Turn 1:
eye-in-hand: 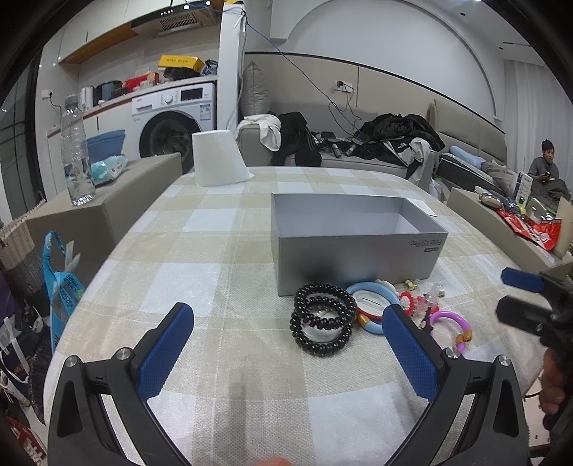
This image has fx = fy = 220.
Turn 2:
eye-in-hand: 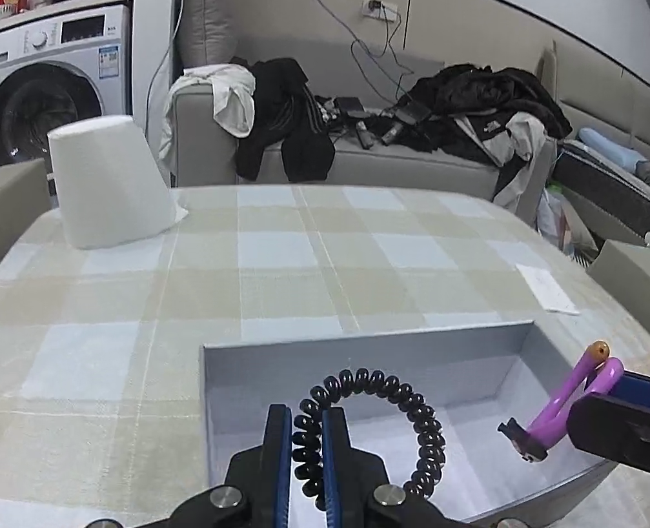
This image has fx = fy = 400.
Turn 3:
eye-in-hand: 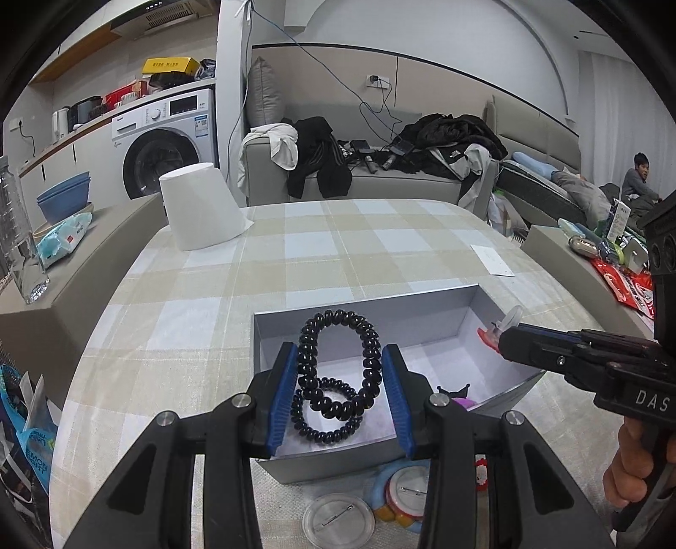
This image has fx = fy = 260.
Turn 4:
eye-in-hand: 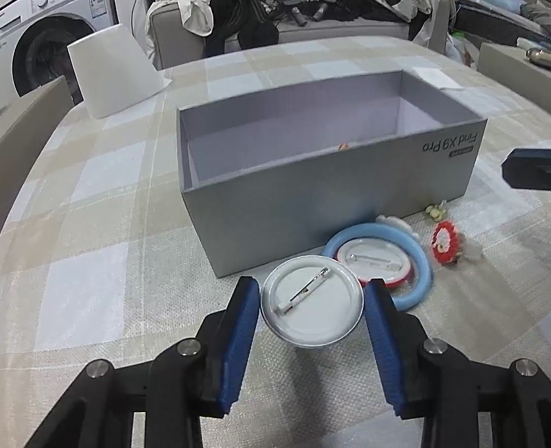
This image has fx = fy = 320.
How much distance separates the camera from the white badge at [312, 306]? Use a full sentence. Looking through the camera, the white badge at [312, 306] is about 12.5 cm away.
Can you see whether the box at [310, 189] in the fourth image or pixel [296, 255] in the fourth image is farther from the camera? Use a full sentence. Of the box at [310, 189] in the fourth image and pixel [296, 255] in the fourth image, the camera is farther from pixel [296, 255] in the fourth image.
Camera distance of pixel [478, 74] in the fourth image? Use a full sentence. The camera sees pixel [478, 74] in the fourth image at a depth of 38.9 cm.
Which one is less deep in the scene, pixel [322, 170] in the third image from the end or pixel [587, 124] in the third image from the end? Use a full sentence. When pixel [322, 170] in the third image from the end and pixel [587, 124] in the third image from the end are compared by distance to the camera, the closer is pixel [322, 170] in the third image from the end.
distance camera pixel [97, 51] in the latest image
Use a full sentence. The camera sees pixel [97, 51] in the latest image at a depth of 32.7 cm.
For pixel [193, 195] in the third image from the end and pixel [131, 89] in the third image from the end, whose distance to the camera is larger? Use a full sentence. Of pixel [193, 195] in the third image from the end and pixel [131, 89] in the third image from the end, the one farther from the camera is pixel [131, 89] in the third image from the end.
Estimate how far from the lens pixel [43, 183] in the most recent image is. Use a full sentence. Pixel [43, 183] in the most recent image has a depth from the camera of 28.4 cm.
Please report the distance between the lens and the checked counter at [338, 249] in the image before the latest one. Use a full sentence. Measured from the camera, the checked counter at [338, 249] in the image before the latest one is 36.4 cm away.
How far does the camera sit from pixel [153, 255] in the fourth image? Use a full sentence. The depth at pixel [153, 255] in the fourth image is 19.5 cm.
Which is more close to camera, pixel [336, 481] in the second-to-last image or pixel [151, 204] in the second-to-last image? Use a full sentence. Comparing pixel [336, 481] in the second-to-last image and pixel [151, 204] in the second-to-last image, the smaller distance from the camera belongs to pixel [336, 481] in the second-to-last image.
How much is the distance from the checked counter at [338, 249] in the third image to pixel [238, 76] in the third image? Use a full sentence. The checked counter at [338, 249] in the third image and pixel [238, 76] in the third image are 118.5 cm apart.
